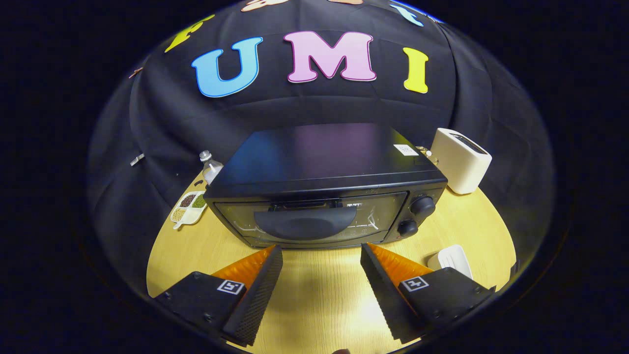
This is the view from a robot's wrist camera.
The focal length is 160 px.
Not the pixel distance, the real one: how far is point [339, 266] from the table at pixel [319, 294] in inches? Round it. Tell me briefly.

Straight-line distance, point [339, 266] to the table at pixel [319, 294]: 3 inches.

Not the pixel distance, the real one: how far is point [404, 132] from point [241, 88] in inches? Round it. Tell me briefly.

Straight-line distance, point [404, 132] to point [241, 88]: 30 inches.

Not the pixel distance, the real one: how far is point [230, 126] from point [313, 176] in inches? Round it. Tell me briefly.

Straight-line distance, point [230, 126] to point [313, 176]: 24 inches.

